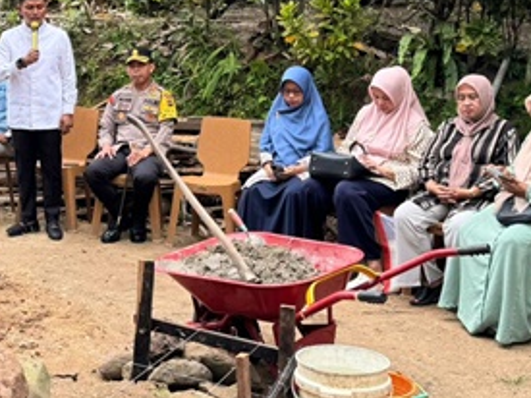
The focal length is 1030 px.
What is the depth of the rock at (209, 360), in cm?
472.7
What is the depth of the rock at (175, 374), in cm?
450.4
